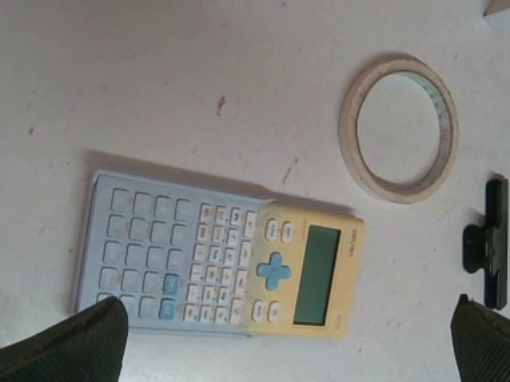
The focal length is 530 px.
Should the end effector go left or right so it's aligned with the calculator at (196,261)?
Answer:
Easy: left.
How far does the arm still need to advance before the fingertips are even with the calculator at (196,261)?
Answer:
Around 9.0 centimeters to go.
